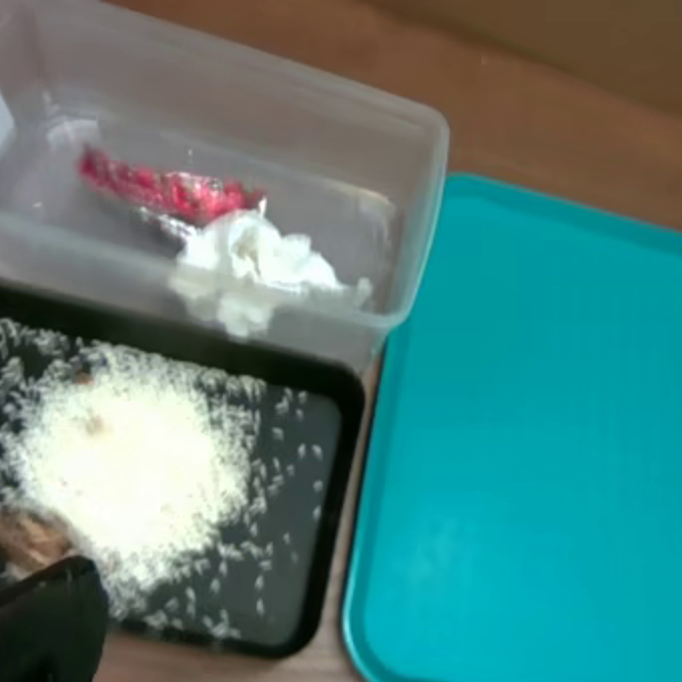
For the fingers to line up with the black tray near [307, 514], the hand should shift 2.9 inches to the left.
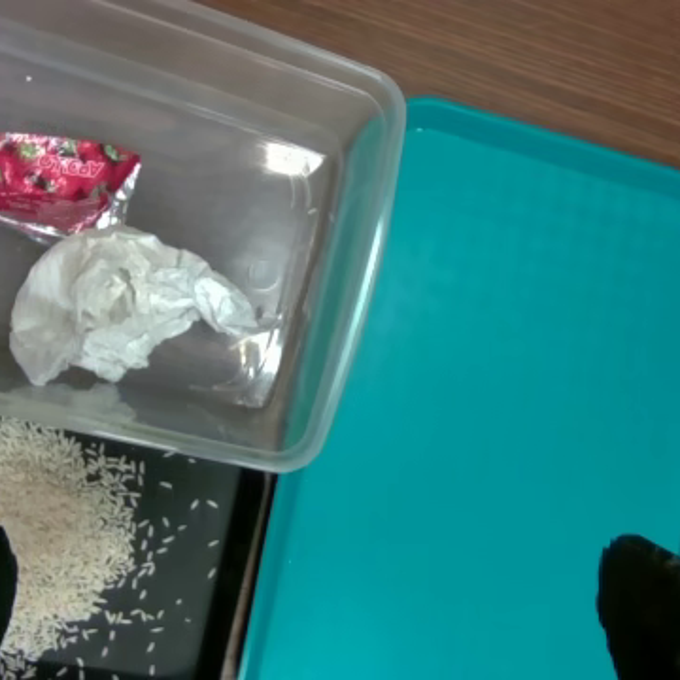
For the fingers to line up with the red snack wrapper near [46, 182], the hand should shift 5.6 inches to the left.
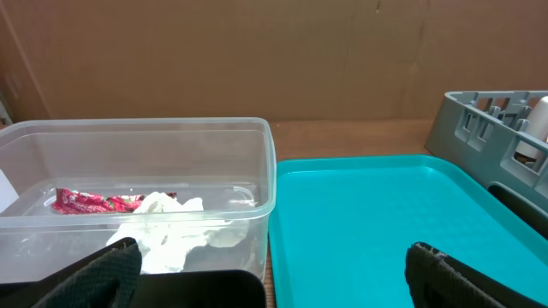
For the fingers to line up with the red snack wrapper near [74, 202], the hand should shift 8.8 inches to the left.
